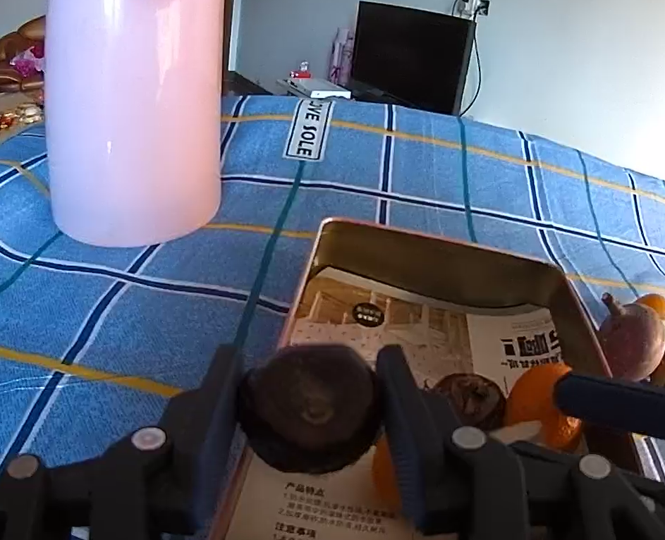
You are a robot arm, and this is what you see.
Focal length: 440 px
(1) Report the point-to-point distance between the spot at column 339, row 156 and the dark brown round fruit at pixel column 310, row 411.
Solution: As the crow flies, the spot at column 339, row 156 to the dark brown round fruit at pixel column 310, row 411 is 324mm.
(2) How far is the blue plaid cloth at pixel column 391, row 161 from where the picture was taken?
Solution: The camera sees the blue plaid cloth at pixel column 391, row 161 at a depth of 393mm.
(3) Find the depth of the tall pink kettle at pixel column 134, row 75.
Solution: The tall pink kettle at pixel column 134, row 75 sits 214mm from the camera.
